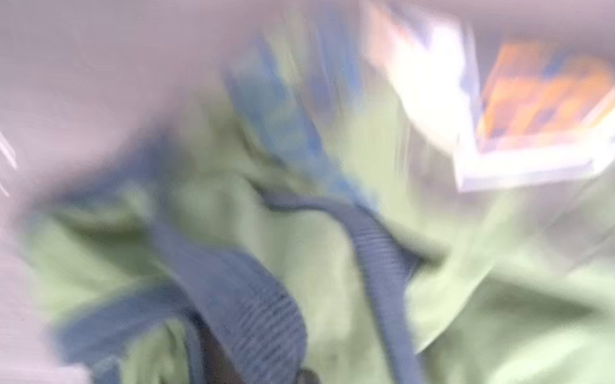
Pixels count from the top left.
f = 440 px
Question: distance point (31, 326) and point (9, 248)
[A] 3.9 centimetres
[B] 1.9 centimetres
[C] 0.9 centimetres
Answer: A

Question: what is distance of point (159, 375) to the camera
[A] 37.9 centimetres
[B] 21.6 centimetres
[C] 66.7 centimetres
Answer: B

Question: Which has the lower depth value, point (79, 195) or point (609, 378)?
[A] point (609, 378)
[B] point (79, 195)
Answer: B

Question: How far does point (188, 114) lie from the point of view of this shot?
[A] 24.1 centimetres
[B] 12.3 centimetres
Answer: A

